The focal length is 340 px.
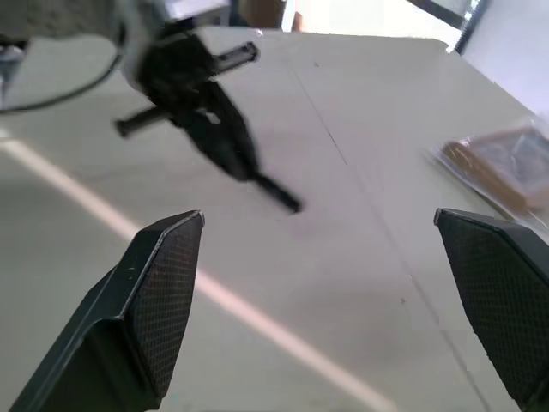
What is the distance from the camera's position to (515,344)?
68mm

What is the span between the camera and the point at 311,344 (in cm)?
25.3

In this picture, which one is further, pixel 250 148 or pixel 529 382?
pixel 250 148

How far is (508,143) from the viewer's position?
0.470 metres

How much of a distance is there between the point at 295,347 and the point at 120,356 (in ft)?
0.688

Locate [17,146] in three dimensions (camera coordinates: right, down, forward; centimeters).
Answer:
(-26.6, -6.2, 35.3)

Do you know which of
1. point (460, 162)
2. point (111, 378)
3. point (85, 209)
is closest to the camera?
point (111, 378)

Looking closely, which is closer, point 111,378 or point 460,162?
point 111,378

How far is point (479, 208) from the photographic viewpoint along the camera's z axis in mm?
390

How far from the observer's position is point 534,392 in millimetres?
65

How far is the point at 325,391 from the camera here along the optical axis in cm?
23.2

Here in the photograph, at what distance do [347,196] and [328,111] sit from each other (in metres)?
0.170

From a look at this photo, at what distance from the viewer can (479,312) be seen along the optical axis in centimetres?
8.1

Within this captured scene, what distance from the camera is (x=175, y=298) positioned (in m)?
0.079

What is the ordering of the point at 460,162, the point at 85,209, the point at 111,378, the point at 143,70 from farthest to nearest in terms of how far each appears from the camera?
the point at 460,162 > the point at 85,209 > the point at 143,70 > the point at 111,378

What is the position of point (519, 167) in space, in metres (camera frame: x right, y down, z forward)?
(0.323, -0.049, 0.434)

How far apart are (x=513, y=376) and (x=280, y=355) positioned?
19.5cm

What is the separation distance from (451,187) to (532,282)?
386 millimetres

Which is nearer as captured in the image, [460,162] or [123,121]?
[123,121]

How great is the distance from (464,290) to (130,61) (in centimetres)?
20.6

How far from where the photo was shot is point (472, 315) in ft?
0.276

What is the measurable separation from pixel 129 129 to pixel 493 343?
0.219 metres

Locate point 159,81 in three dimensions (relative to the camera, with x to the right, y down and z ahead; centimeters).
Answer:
(-6.8, -7.6, 20.7)
